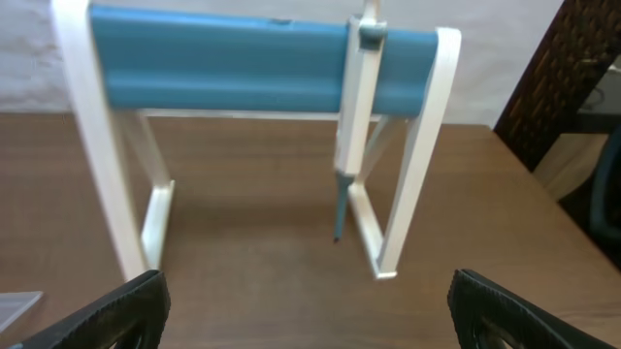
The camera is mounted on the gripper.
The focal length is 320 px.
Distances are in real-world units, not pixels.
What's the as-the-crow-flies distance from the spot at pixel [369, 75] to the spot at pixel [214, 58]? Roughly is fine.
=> Best guess: 12 cm.
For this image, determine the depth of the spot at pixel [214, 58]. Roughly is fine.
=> Approximately 24 cm.
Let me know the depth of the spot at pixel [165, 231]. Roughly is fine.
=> Roughly 41 cm from the viewpoint.
